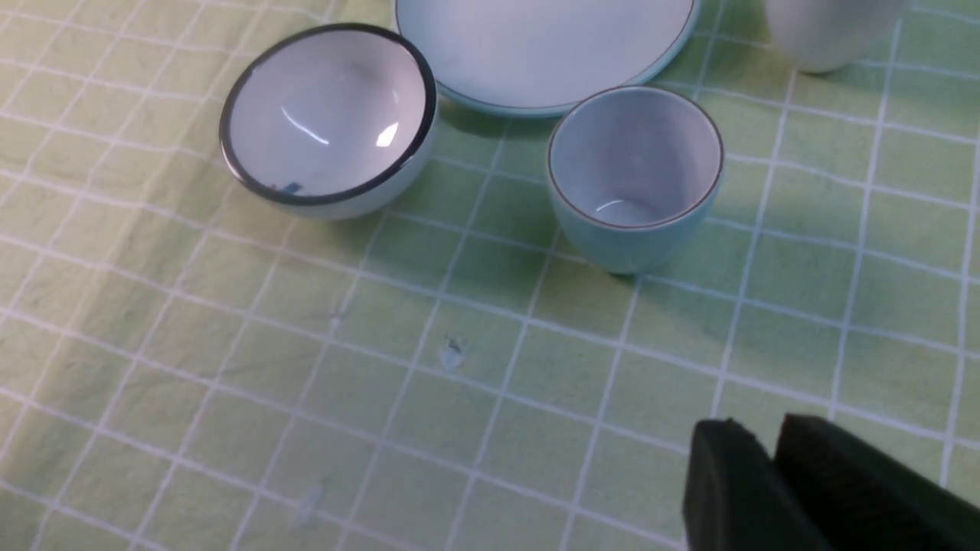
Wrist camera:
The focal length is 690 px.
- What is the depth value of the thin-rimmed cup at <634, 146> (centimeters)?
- The camera is 33.2 centimeters from the thin-rimmed cup at <634, 146>.
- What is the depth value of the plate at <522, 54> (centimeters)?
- The camera is 41.2 centimeters from the plate at <522, 54>.
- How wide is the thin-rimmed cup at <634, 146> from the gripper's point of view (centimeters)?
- Roughly 7.9 centimeters.
